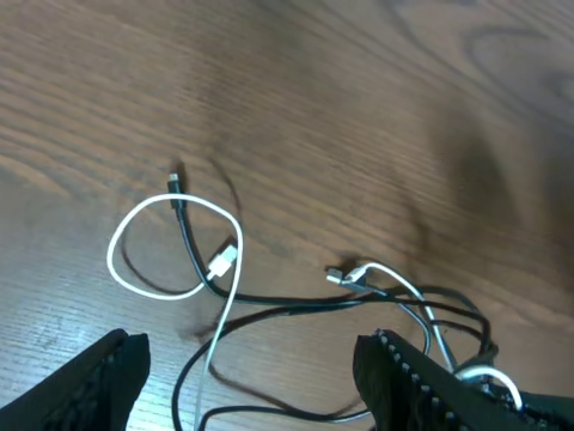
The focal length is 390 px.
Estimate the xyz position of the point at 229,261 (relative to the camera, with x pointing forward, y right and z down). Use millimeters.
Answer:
(314, -48, 37)

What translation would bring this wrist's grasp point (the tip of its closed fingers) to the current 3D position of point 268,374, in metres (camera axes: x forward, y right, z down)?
(0.232, -0.007, 0.100)

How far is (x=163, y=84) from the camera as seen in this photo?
0.300 metres

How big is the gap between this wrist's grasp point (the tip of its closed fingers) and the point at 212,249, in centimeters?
22.3

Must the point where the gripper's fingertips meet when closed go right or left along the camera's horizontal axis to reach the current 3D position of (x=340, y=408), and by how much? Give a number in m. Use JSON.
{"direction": "right", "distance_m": 0.055}

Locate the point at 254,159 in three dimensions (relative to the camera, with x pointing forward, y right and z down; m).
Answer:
(0.323, -0.028, -0.046)

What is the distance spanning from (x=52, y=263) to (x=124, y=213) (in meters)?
0.065

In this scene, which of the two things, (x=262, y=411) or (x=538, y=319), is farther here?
(x=538, y=319)

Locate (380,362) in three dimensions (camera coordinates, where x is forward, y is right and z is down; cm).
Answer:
(9.4, 2.2, 3.5)

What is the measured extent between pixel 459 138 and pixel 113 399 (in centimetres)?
38.0

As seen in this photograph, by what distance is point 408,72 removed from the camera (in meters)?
0.367

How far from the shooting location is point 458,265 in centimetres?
38.4

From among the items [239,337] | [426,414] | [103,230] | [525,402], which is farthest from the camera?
[239,337]

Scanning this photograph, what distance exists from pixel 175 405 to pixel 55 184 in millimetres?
196

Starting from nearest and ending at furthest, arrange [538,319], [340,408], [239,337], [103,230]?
[103,230]
[239,337]
[340,408]
[538,319]

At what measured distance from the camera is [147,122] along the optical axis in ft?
0.973

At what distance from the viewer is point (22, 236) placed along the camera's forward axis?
26.9 centimetres

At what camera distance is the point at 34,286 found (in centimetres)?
27.1

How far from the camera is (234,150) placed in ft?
1.042

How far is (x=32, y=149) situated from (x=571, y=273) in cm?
51.8

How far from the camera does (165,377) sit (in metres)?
0.301

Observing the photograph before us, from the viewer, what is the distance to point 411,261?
368 mm

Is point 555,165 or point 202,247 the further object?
point 555,165

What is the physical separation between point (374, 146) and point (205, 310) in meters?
0.206

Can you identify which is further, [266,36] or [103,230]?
[266,36]

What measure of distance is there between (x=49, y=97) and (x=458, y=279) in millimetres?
387

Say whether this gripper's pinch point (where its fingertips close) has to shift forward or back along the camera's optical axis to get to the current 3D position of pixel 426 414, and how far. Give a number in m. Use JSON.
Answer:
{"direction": "back", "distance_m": 0.021}
